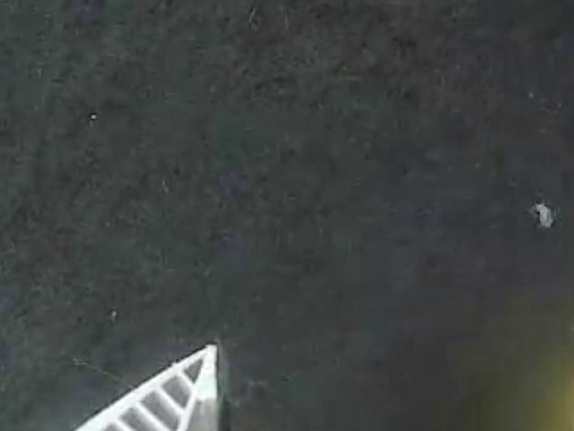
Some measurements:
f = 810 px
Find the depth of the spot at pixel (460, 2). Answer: Roughly 24.0 cm.
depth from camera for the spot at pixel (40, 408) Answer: Roughly 22.0 cm.
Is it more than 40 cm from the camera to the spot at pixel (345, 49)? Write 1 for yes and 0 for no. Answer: 0
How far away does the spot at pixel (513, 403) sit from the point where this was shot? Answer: Roughly 21.4 cm.
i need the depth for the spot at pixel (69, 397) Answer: Roughly 22.0 cm.
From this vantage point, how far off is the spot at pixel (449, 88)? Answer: Roughly 23.4 cm.
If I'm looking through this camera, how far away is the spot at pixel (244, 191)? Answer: Roughly 23.0 cm.
